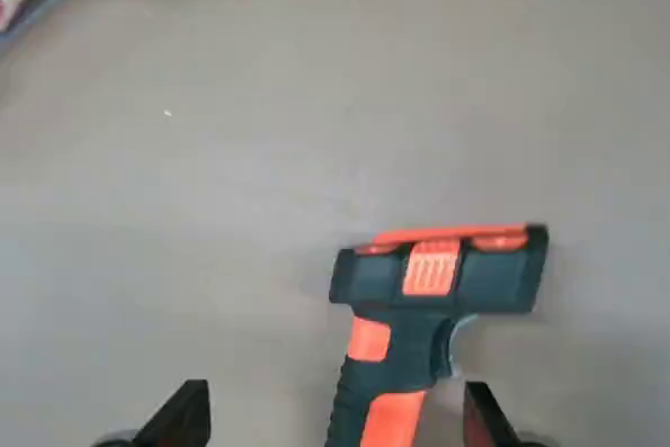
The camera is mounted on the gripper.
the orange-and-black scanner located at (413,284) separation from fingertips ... 2.5 inches
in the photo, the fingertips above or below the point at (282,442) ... above
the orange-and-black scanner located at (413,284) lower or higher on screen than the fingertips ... higher
